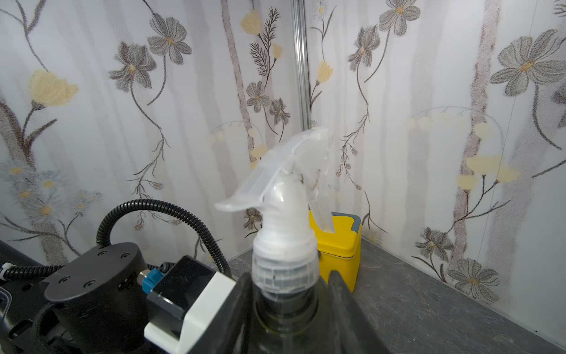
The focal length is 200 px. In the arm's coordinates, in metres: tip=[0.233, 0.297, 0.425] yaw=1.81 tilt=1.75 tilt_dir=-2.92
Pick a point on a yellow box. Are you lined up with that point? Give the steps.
Yellow box: pixel (336, 251)
Where the gripper would land, going straight down: (288, 286)
Error right in the image ≈ 0.093 m
Error up in the image ≈ 0.355 m
Image right, in the arm's axes = (cos(yaw), sin(yaw)) = (cos(1.81), sin(1.81)) = (-0.237, 0.972)
Image up, in the arm's axes = (-sin(yaw), cos(yaw)) = (-0.972, -0.237)
Move = error right × image right + error up × image up = 0.093 × (-0.237, 0.972) + 0.355 × (-0.972, -0.237) = (-0.367, 0.006) m
New position = tip + move = (0.233, 0.297) + (-0.367, 0.006) = (-0.134, 0.303) m
Distance to move = √((-0.367)² + 0.006²) = 0.367 m
Lined up (within 0.02 m)? 0.367 ≥ 0.02, so no
